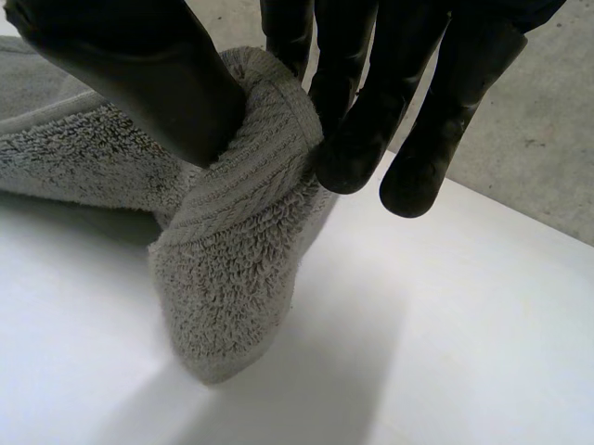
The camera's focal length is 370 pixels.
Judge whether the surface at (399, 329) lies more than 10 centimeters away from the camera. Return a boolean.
True

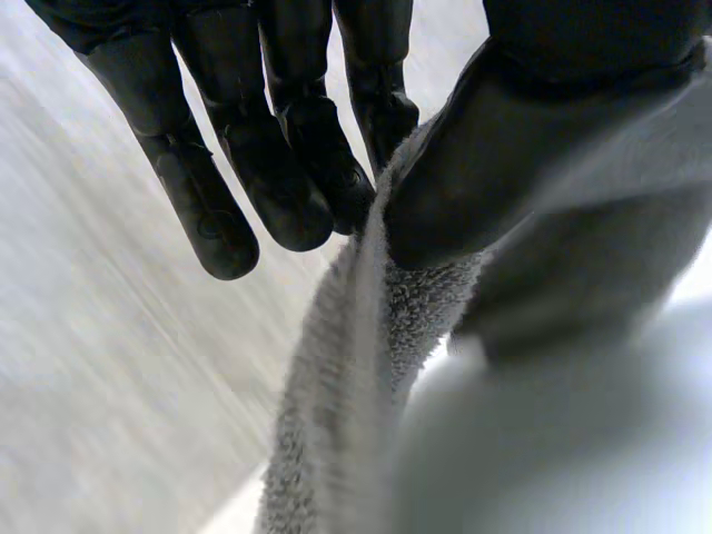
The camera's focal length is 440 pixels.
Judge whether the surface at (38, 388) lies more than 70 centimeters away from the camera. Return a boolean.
False

